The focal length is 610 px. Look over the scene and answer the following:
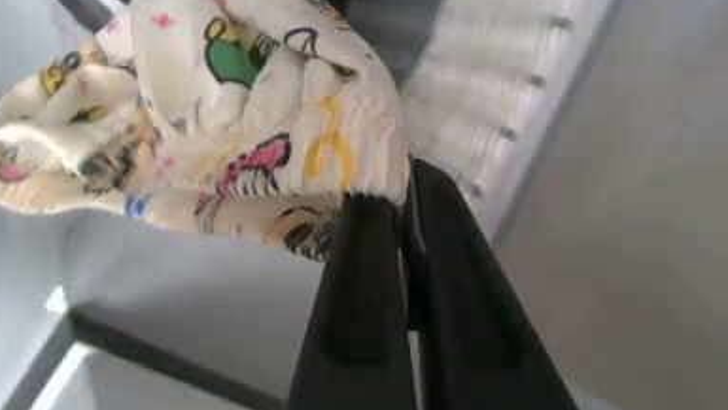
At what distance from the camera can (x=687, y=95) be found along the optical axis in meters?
0.95

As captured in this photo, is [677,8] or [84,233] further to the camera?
[677,8]

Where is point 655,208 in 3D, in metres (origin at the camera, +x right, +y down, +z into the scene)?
(0.426, 0.005, 0.909)

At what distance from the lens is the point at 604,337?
88.3 centimetres

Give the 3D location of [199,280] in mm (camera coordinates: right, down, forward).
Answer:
(-226, 102, 826)

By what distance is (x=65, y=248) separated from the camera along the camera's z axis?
72.8 centimetres

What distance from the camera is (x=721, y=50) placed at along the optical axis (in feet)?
3.09

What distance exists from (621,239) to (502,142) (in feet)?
1.90

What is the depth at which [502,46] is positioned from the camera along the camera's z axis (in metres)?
0.46

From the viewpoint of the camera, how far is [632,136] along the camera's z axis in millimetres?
976

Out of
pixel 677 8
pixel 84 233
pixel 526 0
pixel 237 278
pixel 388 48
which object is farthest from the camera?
pixel 677 8

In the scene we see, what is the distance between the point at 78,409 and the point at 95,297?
0.604ft

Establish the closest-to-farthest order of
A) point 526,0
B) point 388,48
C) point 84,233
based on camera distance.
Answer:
1. point 526,0
2. point 388,48
3. point 84,233

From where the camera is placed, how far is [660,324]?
2.751ft

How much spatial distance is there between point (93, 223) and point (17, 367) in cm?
20.5

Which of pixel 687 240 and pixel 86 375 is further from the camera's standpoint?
pixel 687 240

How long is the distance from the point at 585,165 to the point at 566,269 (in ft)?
0.58

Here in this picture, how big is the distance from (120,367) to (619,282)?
685 millimetres

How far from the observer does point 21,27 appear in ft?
2.11

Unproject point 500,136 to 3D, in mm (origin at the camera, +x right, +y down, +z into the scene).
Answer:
(94, -48, 432)

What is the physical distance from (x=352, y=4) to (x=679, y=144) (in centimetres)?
57.4

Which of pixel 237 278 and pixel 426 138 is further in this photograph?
pixel 237 278

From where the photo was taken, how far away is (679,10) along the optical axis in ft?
3.33
